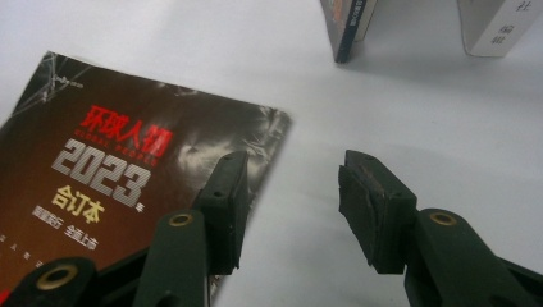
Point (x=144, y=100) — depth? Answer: 19 cm
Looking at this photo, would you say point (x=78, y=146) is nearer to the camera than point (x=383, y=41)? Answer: No
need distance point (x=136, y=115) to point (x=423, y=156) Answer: 17 cm
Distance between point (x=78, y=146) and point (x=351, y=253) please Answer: 19 cm
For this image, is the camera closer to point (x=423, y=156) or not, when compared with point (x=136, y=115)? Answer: Yes
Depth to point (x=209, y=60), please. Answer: 19 cm
